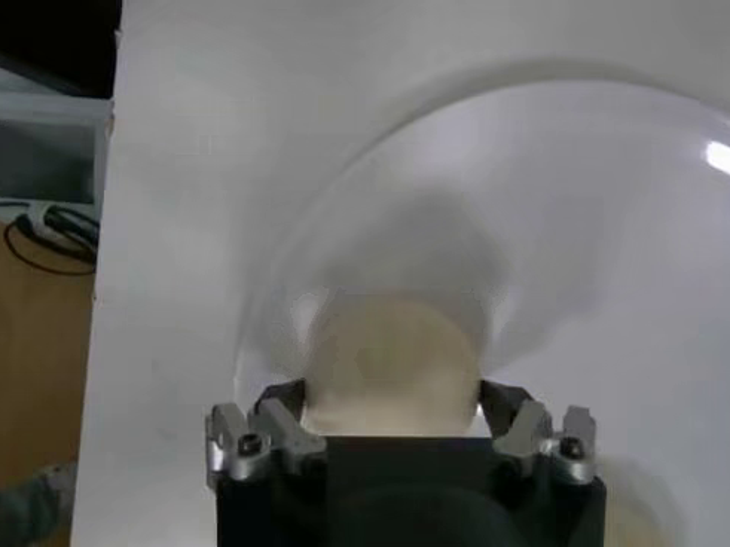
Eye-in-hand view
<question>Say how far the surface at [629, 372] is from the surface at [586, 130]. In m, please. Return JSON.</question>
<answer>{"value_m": 0.122}</answer>
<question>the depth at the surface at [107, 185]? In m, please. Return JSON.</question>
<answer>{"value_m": 0.258}</answer>
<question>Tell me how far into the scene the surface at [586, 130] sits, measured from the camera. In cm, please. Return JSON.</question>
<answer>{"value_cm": 23.3}</answer>
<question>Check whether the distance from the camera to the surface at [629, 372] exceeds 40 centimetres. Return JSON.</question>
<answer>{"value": false}</answer>
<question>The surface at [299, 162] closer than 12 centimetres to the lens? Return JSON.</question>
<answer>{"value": false}</answer>
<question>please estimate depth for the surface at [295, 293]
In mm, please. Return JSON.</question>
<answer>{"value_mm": 235}</answer>
